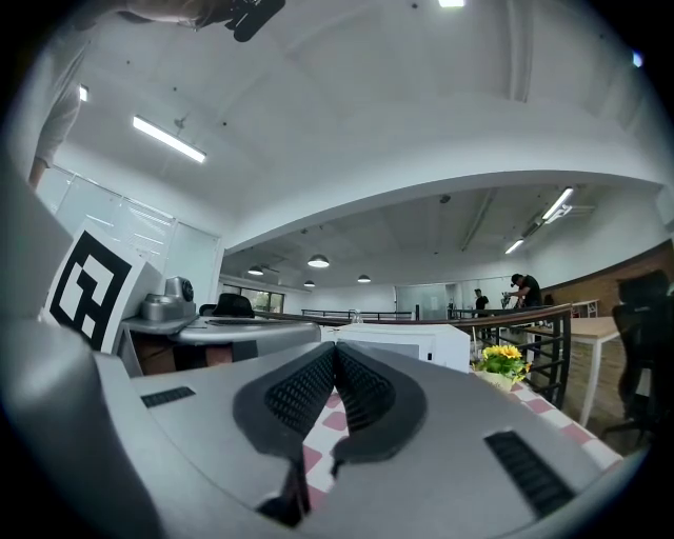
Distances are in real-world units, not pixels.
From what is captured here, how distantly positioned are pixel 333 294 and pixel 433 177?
4.664 metres

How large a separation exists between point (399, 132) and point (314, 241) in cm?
337.6

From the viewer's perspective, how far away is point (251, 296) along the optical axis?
5.051 m

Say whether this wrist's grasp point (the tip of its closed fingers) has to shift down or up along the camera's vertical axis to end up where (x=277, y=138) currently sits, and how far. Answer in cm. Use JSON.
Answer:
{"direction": "up", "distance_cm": 211.3}

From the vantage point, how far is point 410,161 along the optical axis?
1.370m

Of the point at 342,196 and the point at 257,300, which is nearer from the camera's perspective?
the point at 342,196

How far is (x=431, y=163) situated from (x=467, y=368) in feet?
5.516

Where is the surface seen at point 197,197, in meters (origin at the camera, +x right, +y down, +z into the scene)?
(-2.853, -1.420, 2.444)

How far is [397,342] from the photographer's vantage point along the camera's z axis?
45.1cm

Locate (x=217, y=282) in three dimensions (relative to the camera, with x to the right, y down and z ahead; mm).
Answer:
(-2379, 306, 2691)

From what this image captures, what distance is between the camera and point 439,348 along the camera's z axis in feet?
1.194

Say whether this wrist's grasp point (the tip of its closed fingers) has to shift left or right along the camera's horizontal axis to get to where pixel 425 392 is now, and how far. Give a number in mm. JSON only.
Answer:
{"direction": "right", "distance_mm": 42}

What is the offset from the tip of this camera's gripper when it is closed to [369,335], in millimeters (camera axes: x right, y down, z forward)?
(110, 172, 389)

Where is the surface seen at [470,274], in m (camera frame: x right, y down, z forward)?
(4.175, 0.223, 4.166)

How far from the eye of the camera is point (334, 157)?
1938 mm

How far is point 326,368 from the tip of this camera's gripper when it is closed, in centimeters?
1.9

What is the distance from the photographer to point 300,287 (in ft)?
17.830

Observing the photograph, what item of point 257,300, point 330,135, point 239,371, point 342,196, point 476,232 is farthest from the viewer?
point 257,300

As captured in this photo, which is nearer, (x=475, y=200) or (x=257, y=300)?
(x=475, y=200)

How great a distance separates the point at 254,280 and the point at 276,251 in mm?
1356

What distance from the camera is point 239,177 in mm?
2632

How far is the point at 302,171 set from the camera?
7.226 feet

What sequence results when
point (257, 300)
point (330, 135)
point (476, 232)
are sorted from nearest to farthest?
point (330, 135)
point (476, 232)
point (257, 300)

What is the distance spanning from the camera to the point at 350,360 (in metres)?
0.088

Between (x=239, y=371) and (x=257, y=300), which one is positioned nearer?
(x=239, y=371)

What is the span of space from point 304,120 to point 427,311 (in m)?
6.271

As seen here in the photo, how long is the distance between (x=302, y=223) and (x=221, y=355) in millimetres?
2075
